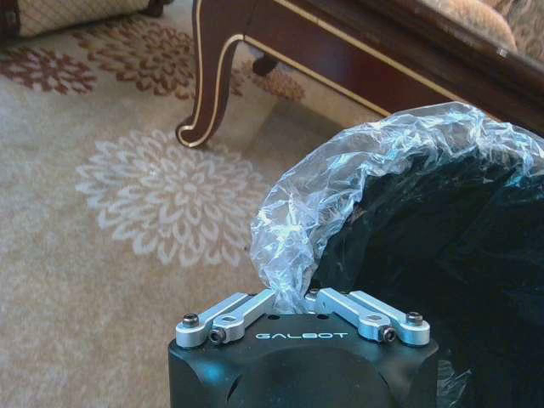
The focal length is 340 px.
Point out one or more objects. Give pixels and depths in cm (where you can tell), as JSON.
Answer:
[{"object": "curved table leg", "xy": [208, 81], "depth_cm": 76.9}, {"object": "bin", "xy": [442, 255]}]

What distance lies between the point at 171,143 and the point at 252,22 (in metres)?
0.36

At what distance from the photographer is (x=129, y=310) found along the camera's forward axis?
1.742 ft

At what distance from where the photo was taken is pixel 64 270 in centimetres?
53.1

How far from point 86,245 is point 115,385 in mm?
243

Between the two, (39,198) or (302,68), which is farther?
(302,68)

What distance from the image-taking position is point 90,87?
0.90 meters

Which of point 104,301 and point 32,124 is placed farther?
point 32,124

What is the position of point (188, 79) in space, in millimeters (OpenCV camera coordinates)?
(-291, -443, 1146)

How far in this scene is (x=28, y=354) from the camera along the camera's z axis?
17.25 inches

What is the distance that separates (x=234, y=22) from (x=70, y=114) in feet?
1.46

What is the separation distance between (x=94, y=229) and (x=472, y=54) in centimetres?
75.0

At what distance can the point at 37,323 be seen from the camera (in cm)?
46.7

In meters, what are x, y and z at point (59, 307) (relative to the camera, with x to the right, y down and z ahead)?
(-0.316, 0.147, 0.493)

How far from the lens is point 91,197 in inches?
25.58

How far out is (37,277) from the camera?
508mm

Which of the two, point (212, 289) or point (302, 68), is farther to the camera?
point (302, 68)

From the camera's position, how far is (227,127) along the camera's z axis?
103.4 centimetres
